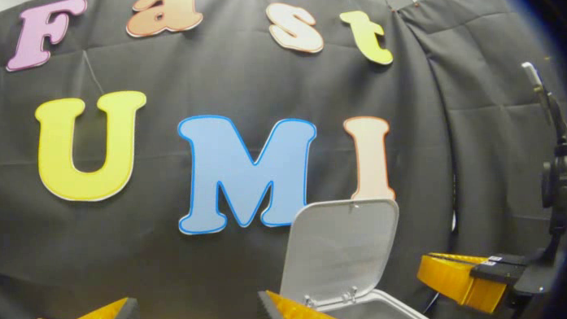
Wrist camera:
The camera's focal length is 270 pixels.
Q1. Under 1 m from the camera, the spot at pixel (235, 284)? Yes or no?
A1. Yes

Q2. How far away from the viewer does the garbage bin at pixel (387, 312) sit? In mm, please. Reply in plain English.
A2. Along the camera's viewing axis, the garbage bin at pixel (387, 312) is 393 mm out.

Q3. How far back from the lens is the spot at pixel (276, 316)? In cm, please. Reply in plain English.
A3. Relative to the camera, the spot at pixel (276, 316) sits at a depth of 11.1 cm.

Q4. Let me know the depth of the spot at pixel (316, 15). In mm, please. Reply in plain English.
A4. In camera coordinates, the spot at pixel (316, 15) has a depth of 940 mm.

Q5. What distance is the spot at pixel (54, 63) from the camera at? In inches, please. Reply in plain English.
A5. Seen from the camera, the spot at pixel (54, 63) lies at a depth of 21.4 in.

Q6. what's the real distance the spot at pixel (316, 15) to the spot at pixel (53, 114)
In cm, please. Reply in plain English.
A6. As the crow flies, the spot at pixel (316, 15) to the spot at pixel (53, 114) is 105.8 cm.

